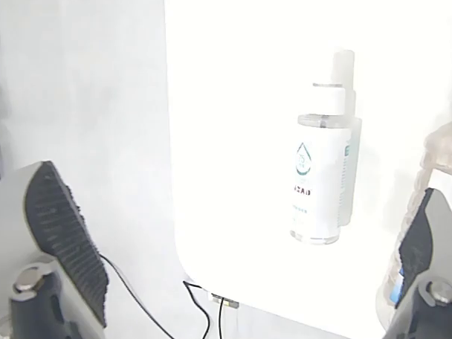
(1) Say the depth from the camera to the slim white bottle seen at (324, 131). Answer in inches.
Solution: 9.6 inches
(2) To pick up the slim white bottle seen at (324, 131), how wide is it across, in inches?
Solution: 1.5 inches
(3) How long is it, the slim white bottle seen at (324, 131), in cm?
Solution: 11.6 centimetres
